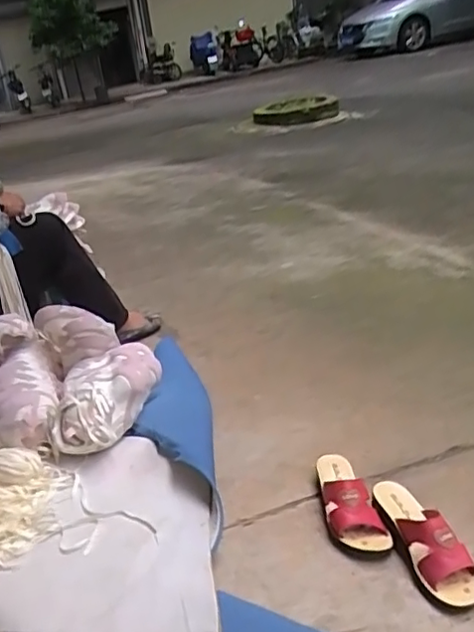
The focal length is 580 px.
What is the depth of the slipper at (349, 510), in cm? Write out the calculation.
Opposite edges: (322, 455), (369, 553)
Real span across the line of sight ≈ 19.0 cm
Span in pixels = √((369 - 322)² + (553 - 455)²) = 109 px
Depth = focal length · real span / span in pixels = 580 · 19.0 / 109 = 101.1 cm
